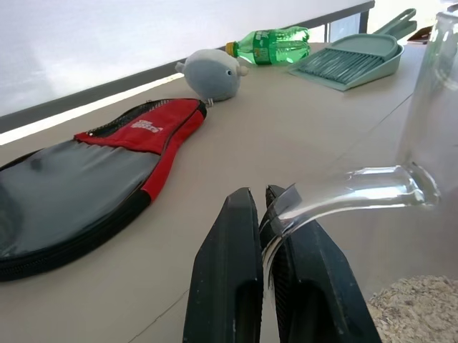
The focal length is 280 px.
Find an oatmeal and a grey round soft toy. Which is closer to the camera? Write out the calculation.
Oatmeal: at (418, 308), depth ≈ 12.6 cm
Grey round soft toy: at (211, 73), depth ≈ 39.5 cm
Compare the depths: 12.6 < 39.5
Closer to the camera: oatmeal
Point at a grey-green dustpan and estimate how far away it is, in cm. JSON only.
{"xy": [351, 58], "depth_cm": 44.2}
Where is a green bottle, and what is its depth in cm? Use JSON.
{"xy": [271, 44], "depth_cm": 52.9}
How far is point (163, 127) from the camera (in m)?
0.318
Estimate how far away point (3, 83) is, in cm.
51.2
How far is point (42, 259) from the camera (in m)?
0.178
